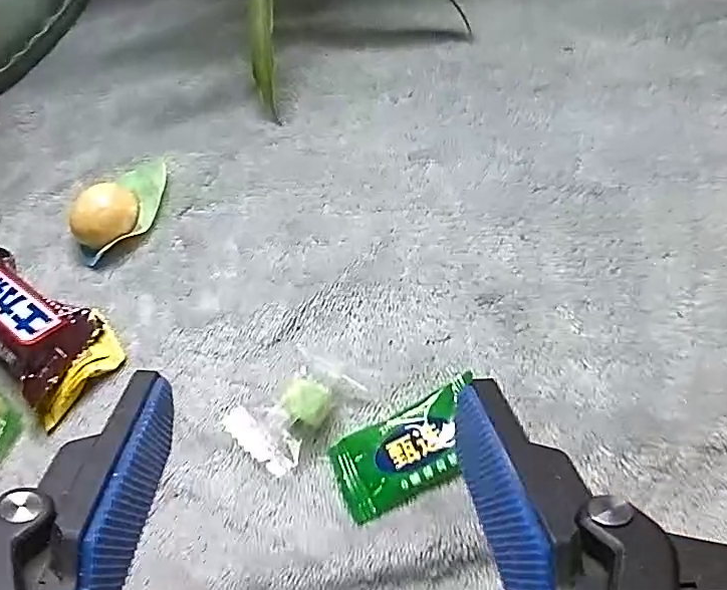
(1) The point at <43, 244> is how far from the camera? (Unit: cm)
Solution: approximately 24.9 centimetres
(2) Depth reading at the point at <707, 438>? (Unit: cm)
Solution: approximately 14.9 centimetres
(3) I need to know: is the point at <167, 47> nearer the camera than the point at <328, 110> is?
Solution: no
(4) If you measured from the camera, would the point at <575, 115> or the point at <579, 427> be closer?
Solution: the point at <579, 427>
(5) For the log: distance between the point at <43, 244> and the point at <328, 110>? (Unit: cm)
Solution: approximately 14.0 centimetres
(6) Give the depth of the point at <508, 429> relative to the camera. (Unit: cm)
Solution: approximately 10.3 centimetres
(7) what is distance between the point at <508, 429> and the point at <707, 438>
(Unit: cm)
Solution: approximately 8.6 centimetres
